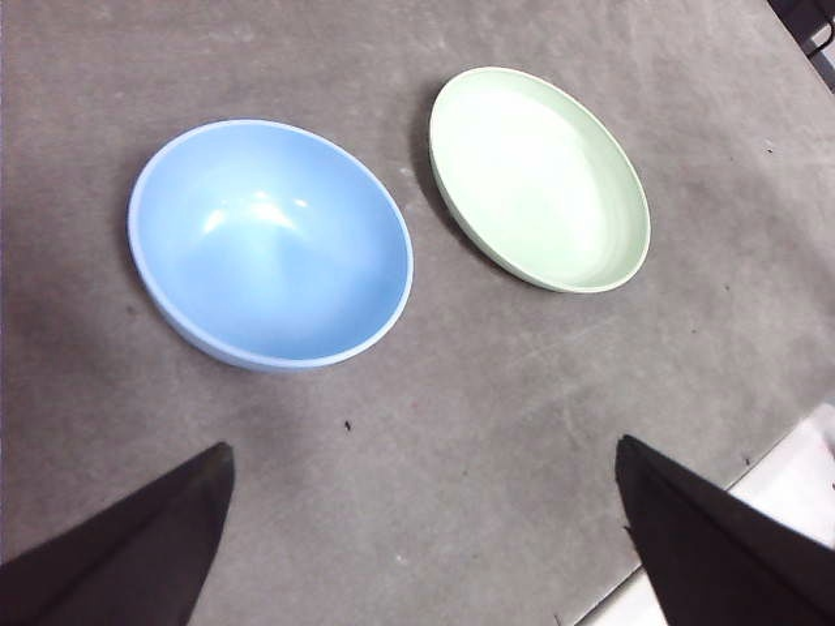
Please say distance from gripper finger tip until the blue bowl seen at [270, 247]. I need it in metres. 0.239
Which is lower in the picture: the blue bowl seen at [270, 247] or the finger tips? the finger tips
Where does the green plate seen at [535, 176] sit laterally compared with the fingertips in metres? right by 0.086
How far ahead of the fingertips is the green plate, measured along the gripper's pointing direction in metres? 0.381
